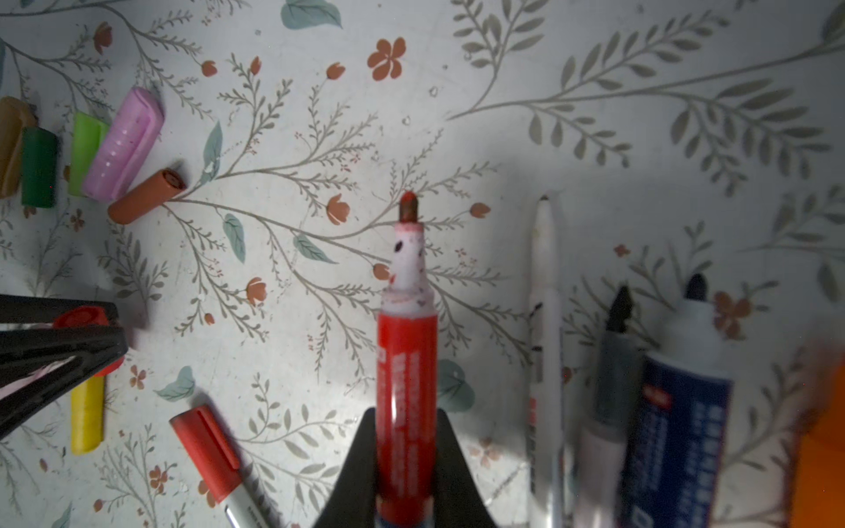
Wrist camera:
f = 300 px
the short red cap at (200, 435) tip-to-tip length:
39 mm
the red marker at (406, 398) depth value:
62 mm
the short red cap at (200, 435) vs the pen at (544, 298) nearer camera:
the pen
